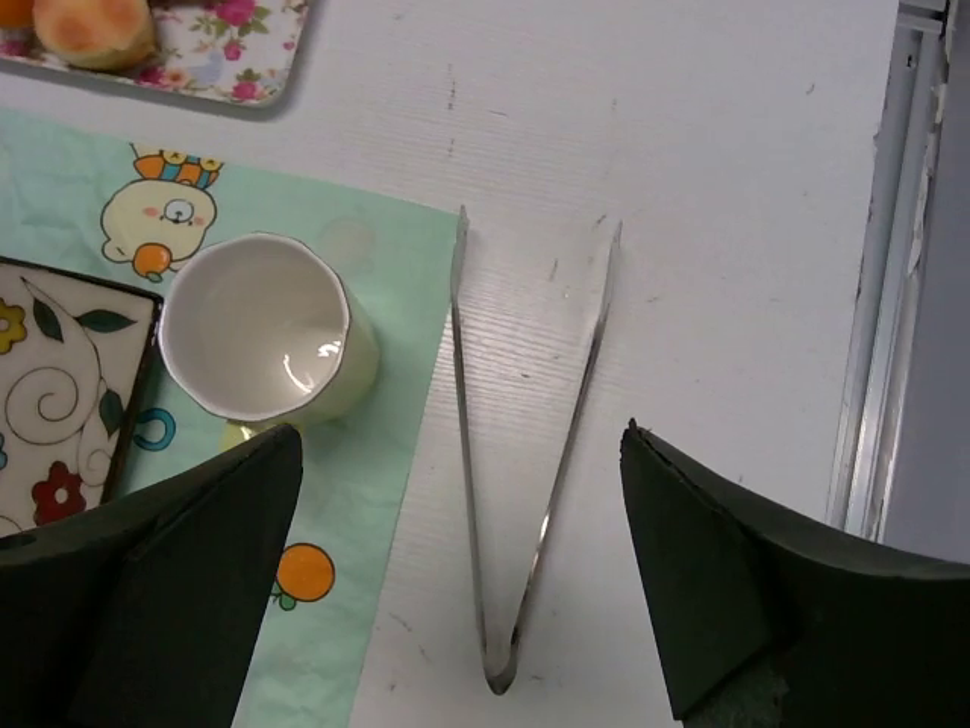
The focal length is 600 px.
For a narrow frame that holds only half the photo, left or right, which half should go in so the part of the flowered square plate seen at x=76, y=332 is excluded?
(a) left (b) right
b
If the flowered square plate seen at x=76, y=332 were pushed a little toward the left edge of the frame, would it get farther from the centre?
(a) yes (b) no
a
